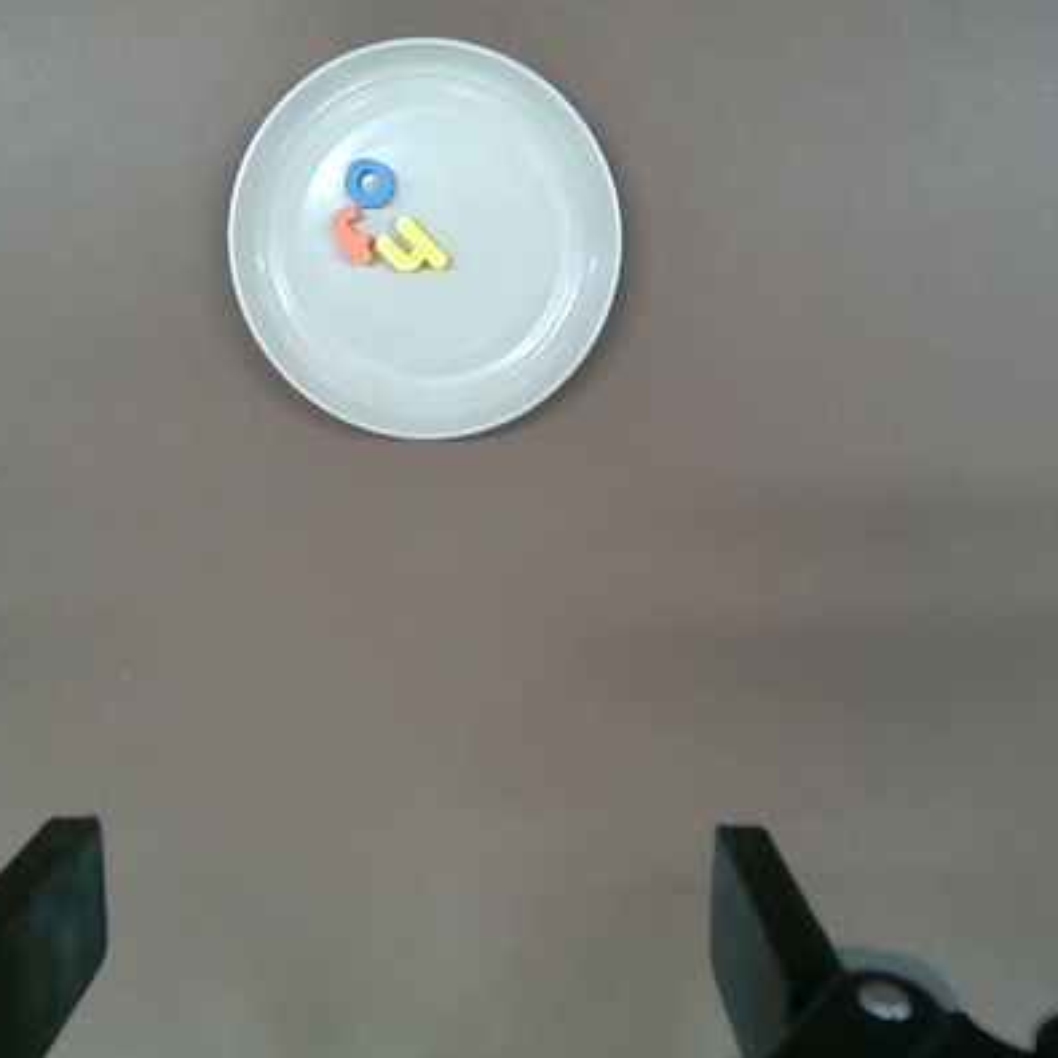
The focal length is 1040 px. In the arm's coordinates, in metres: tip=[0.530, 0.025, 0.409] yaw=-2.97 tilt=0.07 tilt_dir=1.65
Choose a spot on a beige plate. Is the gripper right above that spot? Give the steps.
Beige plate: at (507, 306)
Spot straight below the gripper: (463, 440)
Offset right in the picture ≈ 0.025 m
Offset up in the picture ≈ 0.072 m
Picture right, in the arm's axes = (cos(yaw), sin(yaw)) = (cos(-2.97), sin(-2.97)) = (-0.985, -0.171)
Picture up, in the arm's axes = (-sin(yaw), cos(yaw)) = (0.171, -0.985)
Move = offset right × picture right + offset up × picture up = 0.025 × (-0.985, -0.171) + 0.072 × (0.171, -0.985) = (-0.012, -0.075) m
Target = tip + move = (0.530, 0.025) + (-0.012, -0.075) = (0.518, -0.050) m
Distance to move = √((-0.012)² + (-0.075)²) = 0.076 m
Lined up (within 0.02 m)? 0.076 ≥ 0.02, so no
